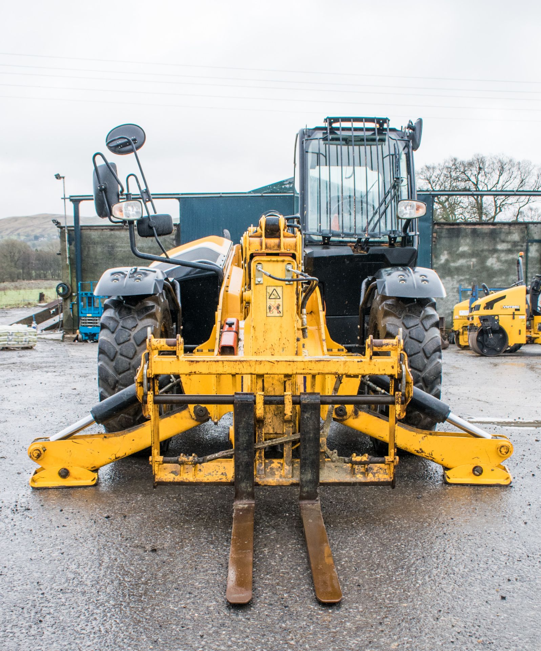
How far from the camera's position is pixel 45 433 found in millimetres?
5152

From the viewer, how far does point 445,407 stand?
355 centimetres

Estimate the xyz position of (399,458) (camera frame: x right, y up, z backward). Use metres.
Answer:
(1.01, -1.04, -4.38)

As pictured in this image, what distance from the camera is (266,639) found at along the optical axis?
6.72 ft

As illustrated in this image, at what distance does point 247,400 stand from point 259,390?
0.16m

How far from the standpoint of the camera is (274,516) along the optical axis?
3127 millimetres

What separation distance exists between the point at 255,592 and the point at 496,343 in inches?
482

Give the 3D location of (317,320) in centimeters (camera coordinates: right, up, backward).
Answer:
(34, 3, -398)

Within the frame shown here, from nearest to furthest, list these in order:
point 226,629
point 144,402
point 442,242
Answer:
point 226,629 → point 144,402 → point 442,242

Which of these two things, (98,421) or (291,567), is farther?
(98,421)

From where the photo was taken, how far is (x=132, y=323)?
13.7 ft

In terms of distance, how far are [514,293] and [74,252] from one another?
13.9m

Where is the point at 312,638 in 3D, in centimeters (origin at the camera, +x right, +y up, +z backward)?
(15, -114, -205)

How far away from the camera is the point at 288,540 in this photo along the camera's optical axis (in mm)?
2830

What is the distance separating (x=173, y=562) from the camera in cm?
263

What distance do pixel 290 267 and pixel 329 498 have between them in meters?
1.42

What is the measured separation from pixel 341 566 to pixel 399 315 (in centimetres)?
208

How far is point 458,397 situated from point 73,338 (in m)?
13.4

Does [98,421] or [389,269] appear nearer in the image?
[98,421]

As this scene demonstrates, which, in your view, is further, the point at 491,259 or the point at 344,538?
the point at 491,259

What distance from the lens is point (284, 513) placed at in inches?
125

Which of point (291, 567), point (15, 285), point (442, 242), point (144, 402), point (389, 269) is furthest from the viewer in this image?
point (15, 285)

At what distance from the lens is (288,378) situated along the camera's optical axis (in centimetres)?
308
